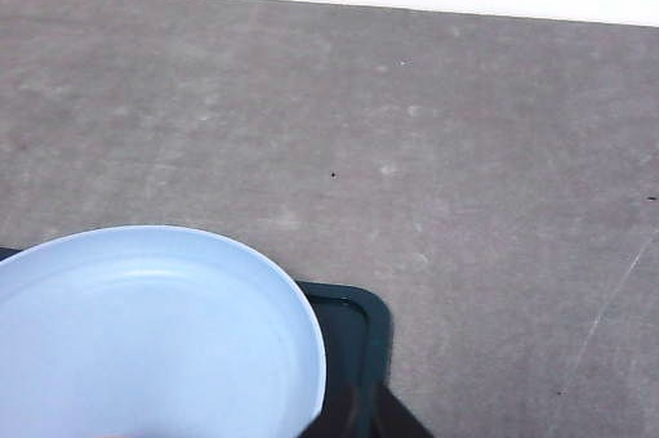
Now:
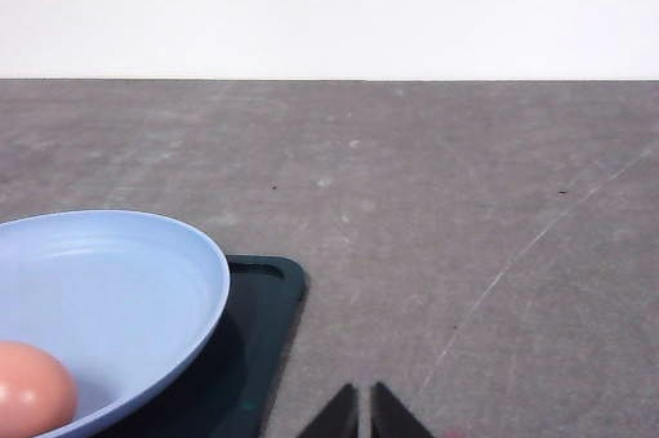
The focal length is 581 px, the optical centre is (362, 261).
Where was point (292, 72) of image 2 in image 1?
out of view
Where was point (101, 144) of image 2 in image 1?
[124, 95]
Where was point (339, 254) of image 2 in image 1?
[420, 280]
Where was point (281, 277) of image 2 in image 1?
[365, 317]
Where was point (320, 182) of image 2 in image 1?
[383, 169]
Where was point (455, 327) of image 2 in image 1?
[559, 393]
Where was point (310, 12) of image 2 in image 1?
out of view
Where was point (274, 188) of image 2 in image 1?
[333, 175]
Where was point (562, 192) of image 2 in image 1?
[652, 198]
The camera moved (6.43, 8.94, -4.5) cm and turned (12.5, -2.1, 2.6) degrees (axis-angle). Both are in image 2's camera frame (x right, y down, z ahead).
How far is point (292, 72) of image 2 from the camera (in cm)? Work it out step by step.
Same point in image 1: out of view, so can't triangulate
Estimated depth: about 70.0 cm
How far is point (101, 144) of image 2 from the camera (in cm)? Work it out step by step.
Same point in image 1: (124, 95)
Lens distortion: small
With the camera's turn undone = (124, 95) rotated by (-12.5, 2.1, -2.6) degrees = (152, 237)
Shift in y = 237 - 144 = 93 px
Pixels from centre = 237 - 261 = -24 px
Depth = (focal length * move down - pixels from centre * move ahead) / shift = (581 * 8.94 - (-24) * (-4.5)) / 93 = (5194.14 - 108) / 93 = 5086.14 / 93 = 54.7 cm
